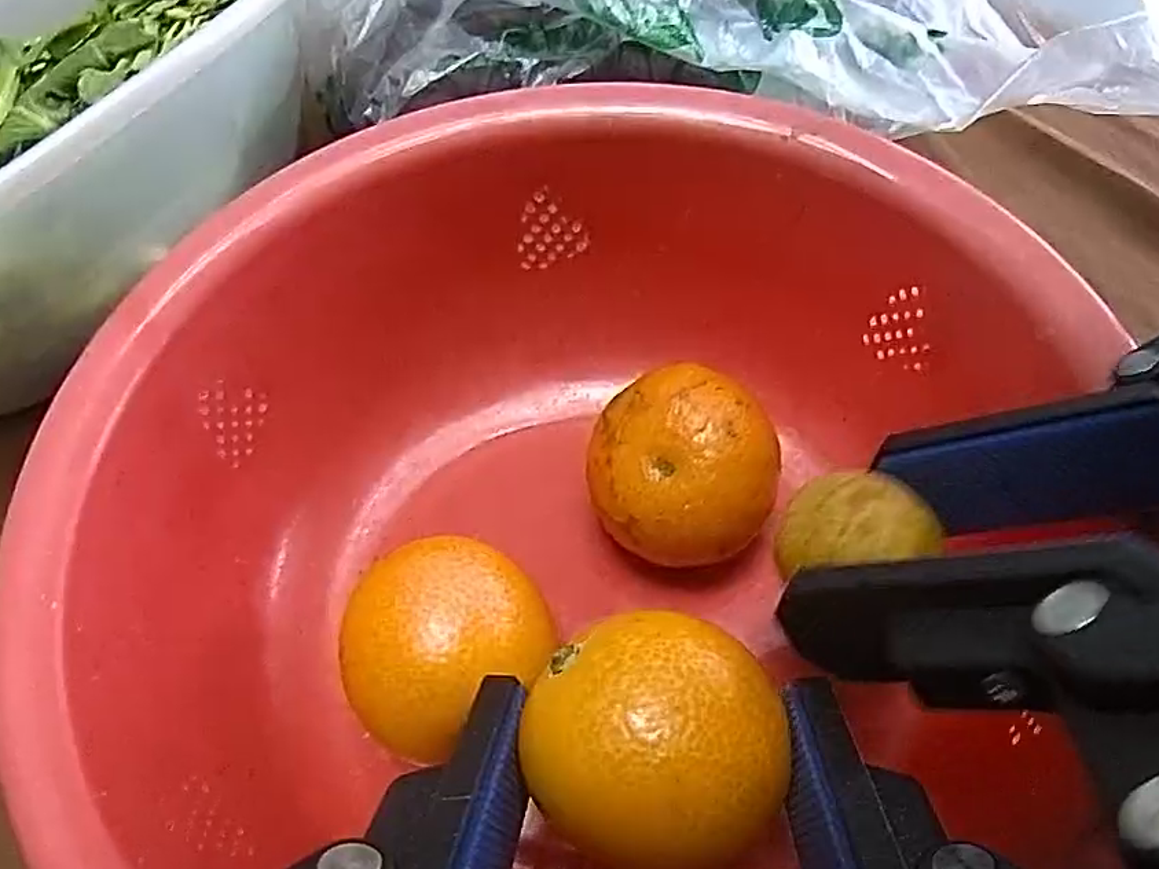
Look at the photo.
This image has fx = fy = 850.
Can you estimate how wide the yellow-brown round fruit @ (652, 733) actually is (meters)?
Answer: 0.035
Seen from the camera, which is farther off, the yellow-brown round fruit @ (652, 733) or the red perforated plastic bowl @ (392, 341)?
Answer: red perforated plastic bowl
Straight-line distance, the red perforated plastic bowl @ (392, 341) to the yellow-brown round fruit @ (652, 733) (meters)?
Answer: 0.112
